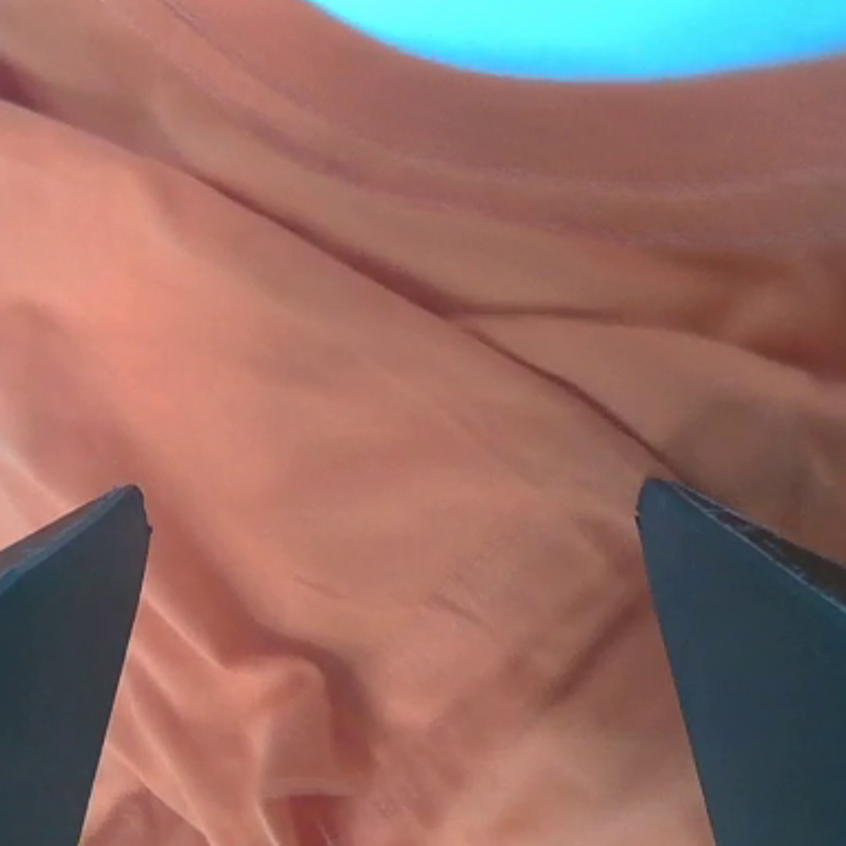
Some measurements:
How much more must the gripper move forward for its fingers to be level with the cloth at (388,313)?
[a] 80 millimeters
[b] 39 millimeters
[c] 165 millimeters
[b] 39 millimeters
